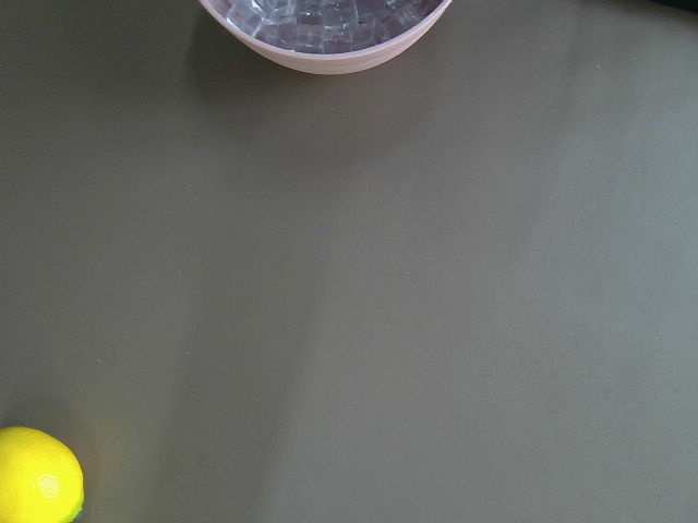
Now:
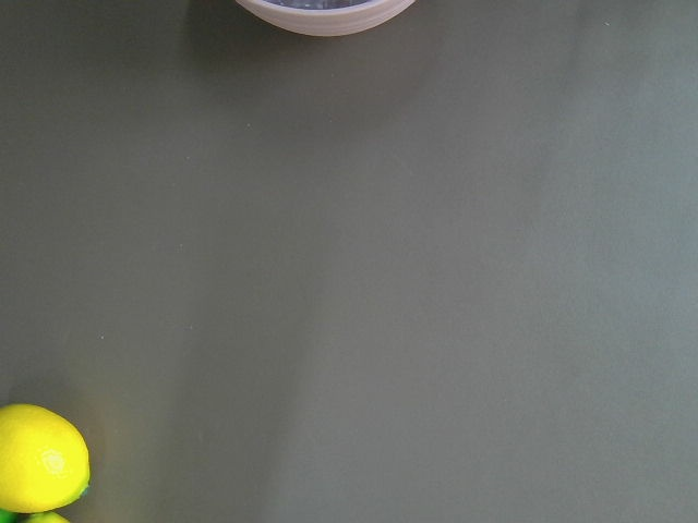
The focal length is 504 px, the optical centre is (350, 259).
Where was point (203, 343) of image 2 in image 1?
[199, 369]
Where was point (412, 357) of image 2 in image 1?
[404, 387]
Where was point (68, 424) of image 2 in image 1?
[63, 447]
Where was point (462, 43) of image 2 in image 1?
[458, 81]
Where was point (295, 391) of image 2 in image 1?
[288, 418]
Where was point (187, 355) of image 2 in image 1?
[182, 381]
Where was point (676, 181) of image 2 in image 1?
[662, 220]
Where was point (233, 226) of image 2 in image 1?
[231, 254]
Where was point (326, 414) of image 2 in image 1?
[318, 441]
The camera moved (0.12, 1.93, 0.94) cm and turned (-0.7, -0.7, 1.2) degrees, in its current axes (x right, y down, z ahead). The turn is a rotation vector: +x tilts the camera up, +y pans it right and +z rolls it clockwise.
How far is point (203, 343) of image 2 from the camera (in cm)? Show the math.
In image 1: (199, 369)
Lens distortion: small
With the camera's turn undone = (199, 369) rotated by (0.7, 0.7, -1.2) degrees = (208, 365)
Disparity in y = 365 − 343 = 22 px
Pixels from centre = 365 − 259 = 106 px
Depth = (focal length × move down − pixels from centre × move ahead) ÷ disparity = (504 × 1.93 − 106 × 0.94) ÷ 22 = (972.72 − 99.64) ÷ 22 = 873.08 ÷ 22 = 39.7 cm
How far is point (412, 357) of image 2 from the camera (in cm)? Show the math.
In image 1: (404, 387)
Lens distortion: small
With the camera's turn undone = (404, 387) rotated by (0.7, 0.7, -1.2) degrees = (413, 379)
Disparity in y = 379 − 357 = 22 px
Pixels from centre = 379 − 259 = 120 px
Depth = (focal length × move down − pixels from centre × move ahead) ÷ disparity = (504 × 1.93 − 120 × 0.94) ÷ 22 = (972.72 − 112.8) ÷ 22 = 859.92 ÷ 22 = 39.1 cm
